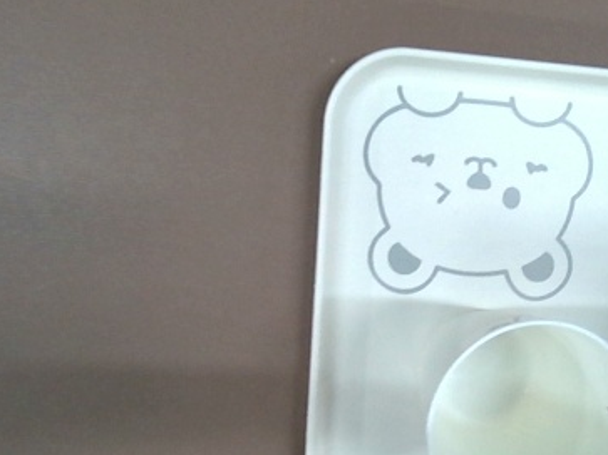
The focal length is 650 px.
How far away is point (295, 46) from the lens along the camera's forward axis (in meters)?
0.29

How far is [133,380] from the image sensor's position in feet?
0.97

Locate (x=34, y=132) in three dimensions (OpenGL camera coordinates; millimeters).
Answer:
(-111, 39, -295)

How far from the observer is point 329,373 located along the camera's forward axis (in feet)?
0.95

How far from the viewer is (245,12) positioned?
29.0 cm

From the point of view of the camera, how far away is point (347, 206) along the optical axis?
0.943 ft

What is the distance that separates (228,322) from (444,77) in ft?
0.47

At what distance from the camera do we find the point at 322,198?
280 mm

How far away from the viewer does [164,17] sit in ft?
0.96

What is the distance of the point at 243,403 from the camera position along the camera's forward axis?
0.968ft

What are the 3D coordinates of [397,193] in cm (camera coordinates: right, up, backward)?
(4.2, 1.5, -28.7)

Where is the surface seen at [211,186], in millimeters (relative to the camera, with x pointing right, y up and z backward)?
(-39, 17, -293)

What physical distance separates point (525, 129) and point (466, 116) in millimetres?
27

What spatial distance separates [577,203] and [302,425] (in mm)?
162

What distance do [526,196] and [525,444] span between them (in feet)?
0.37

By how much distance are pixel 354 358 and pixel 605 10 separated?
7.58 inches

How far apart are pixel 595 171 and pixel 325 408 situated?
0.16 metres

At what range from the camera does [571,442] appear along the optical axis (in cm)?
24.0
